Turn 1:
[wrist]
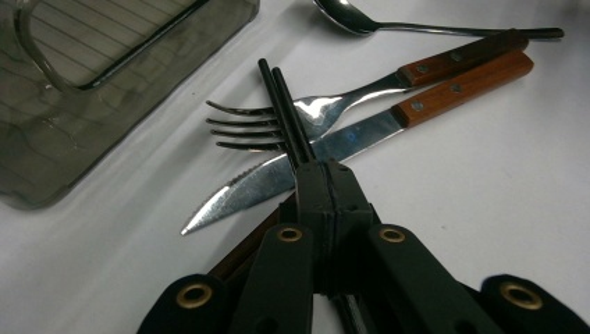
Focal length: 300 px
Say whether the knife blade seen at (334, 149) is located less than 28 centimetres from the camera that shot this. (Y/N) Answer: Y
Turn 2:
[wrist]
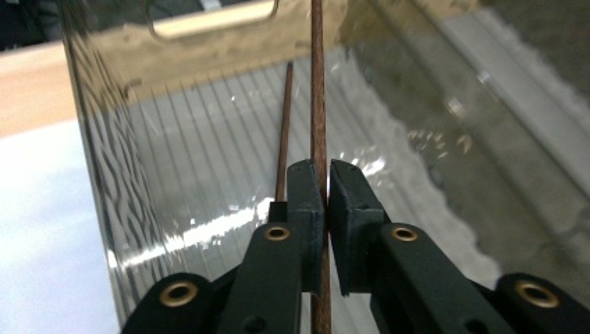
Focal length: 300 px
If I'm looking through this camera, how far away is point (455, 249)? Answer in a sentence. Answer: Looking through the camera, point (455, 249) is about 19.0 centimetres away.
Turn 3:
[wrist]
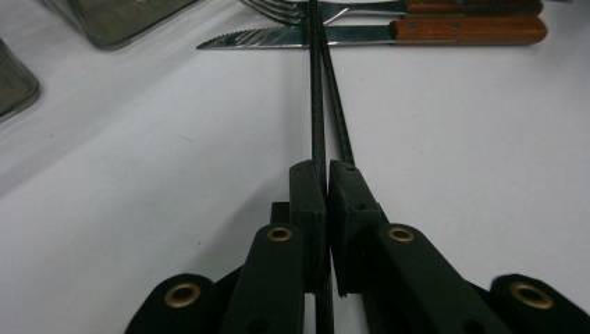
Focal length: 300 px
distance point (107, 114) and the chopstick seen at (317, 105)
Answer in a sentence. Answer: Between point (107, 114) and the chopstick seen at (317, 105), the distance is 9.3 centimetres.
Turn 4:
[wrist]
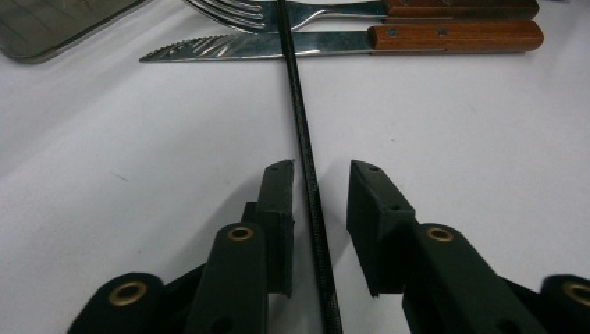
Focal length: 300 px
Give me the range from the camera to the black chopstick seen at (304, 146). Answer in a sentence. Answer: In this image, the depth of the black chopstick seen at (304, 146) is roughly 12.2 centimetres.
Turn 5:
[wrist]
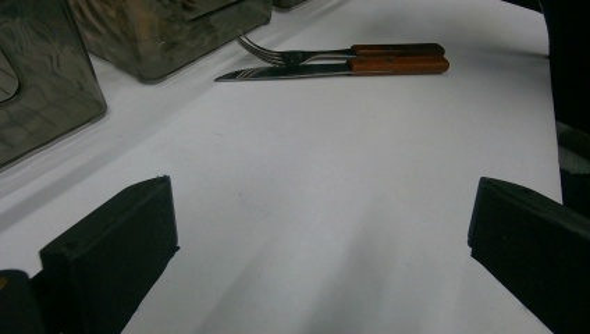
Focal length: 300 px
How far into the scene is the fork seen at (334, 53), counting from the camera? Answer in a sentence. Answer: In camera coordinates, the fork seen at (334, 53) has a depth of 26.0 centimetres.
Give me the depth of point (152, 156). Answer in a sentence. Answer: The distance between the lens and point (152, 156) is 16.5 centimetres.
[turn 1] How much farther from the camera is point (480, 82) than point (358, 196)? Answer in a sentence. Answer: The difference in camera distance, point (480, 82) minus point (358, 196), is 7.8 centimetres.
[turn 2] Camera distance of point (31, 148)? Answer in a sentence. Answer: The depth at point (31, 148) is 18.6 centimetres.
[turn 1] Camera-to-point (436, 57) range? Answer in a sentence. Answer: The picture puts point (436, 57) at a depth of 16.3 centimetres.
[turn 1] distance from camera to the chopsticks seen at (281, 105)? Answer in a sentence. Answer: The picture puts the chopsticks seen at (281, 105) at a depth of 13.8 centimetres.
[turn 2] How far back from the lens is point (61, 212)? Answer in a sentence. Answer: Looking through the camera, point (61, 212) is about 17.2 centimetres away.
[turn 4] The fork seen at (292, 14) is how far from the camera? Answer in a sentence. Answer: The fork seen at (292, 14) has a depth from the camera of 15.2 centimetres.
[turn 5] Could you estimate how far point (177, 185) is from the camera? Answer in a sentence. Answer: The distance between the lens and point (177, 185) is 15.6 centimetres.
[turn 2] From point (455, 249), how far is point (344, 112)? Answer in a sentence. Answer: The Euclidean distance from point (455, 249) to point (344, 112) measures 11.8 centimetres.
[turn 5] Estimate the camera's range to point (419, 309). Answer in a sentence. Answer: The camera is separated from point (419, 309) by 13.4 centimetres.
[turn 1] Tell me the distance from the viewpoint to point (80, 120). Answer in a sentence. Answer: Measured from the camera, point (80, 120) is 10.0 centimetres away.
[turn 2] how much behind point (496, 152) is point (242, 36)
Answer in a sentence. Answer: Depth-wise, point (242, 36) exceeds point (496, 152) by 6.1 centimetres.
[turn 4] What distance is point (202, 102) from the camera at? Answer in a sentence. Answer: The estimated depth of point (202, 102) from the camera is 12.8 centimetres.
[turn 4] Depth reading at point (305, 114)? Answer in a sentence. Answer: Point (305, 114) is at a depth of 13.0 centimetres.
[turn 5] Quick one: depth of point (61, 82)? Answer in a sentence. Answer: Point (61, 82) lies at roughly 14.8 centimetres from the camera.
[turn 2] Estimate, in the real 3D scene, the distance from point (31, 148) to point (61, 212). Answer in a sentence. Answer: The actual distance between point (31, 148) and point (61, 212) is close to 5.0 centimetres.
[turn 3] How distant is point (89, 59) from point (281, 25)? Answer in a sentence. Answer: The Euclidean distance from point (281, 25) to point (89, 59) measures 9.9 centimetres.
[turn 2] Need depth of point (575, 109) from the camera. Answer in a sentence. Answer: The depth of point (575, 109) is 25.3 centimetres.
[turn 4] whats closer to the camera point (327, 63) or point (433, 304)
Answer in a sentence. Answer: When point (327, 63) and point (433, 304) are compared by distance to the camera, the closer is point (433, 304).
